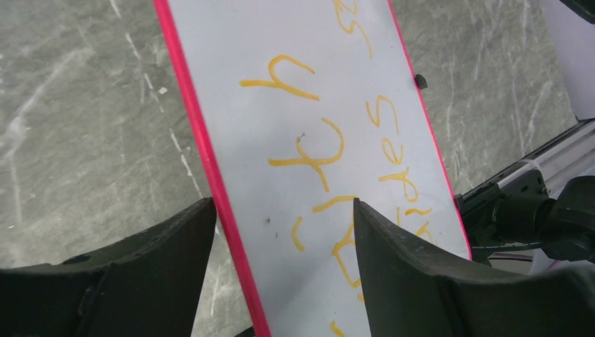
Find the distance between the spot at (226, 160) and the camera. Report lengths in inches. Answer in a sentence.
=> The spot at (226, 160) appears at a camera distance of 5.7 inches.
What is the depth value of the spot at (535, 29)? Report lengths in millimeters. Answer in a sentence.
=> The spot at (535, 29) is at a depth of 480 millimeters.
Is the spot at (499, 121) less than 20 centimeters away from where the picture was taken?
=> No.
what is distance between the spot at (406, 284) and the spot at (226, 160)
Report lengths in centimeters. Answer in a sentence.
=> Between the spot at (406, 284) and the spot at (226, 160), the distance is 9.8 centimeters.
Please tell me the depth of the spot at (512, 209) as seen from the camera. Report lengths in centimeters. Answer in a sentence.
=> The camera sees the spot at (512, 209) at a depth of 39.4 centimeters.
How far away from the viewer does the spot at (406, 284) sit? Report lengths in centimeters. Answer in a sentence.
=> The camera is separated from the spot at (406, 284) by 7.8 centimeters.
